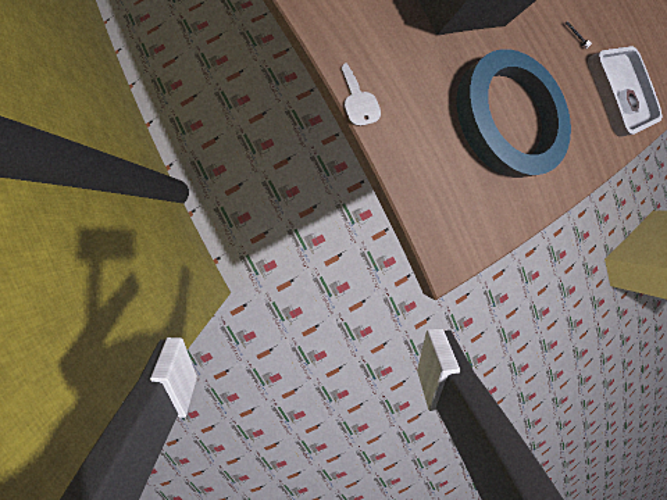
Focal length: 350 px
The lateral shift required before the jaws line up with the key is 4.0 cm right.
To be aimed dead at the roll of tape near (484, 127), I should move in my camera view up.
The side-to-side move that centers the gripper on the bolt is 29.6 cm right.
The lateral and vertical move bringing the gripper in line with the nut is 36.8 cm right and 12.1 cm up.
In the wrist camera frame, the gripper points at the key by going up.
